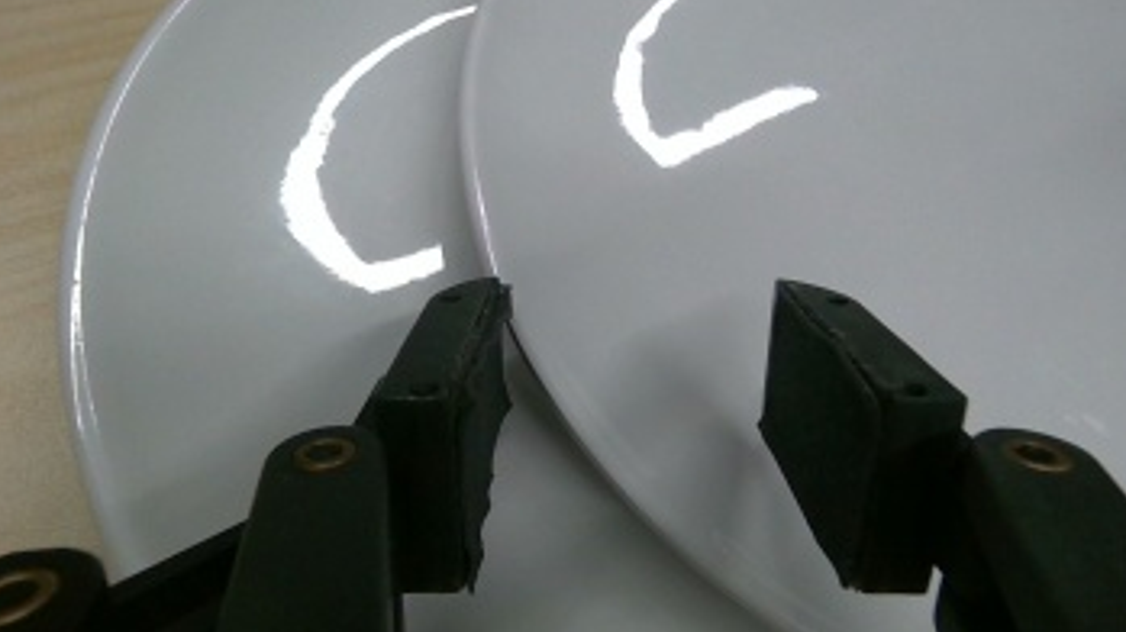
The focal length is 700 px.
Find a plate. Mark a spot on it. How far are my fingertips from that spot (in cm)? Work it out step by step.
Where the fingertips would meet: at (640, 349), depth: about 11.4 cm
Plate: at (269, 230), depth: about 10.2 cm
Ahead = object depth - fingertip depth = 10.2 - 11.4 = -1.2 cm
Right of the fingertips: about -5.5 cm
Down from the fingertips: about -1.8 cm
Straight-line distance = sqrt(ahead^2 + right^2 + down^2) = sqrt((-1.2)^2 + (-5.5)^2 + (-1.8)^2) = 5.9 cm
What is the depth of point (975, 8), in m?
0.176
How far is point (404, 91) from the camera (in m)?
0.123
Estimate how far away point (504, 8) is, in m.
0.135
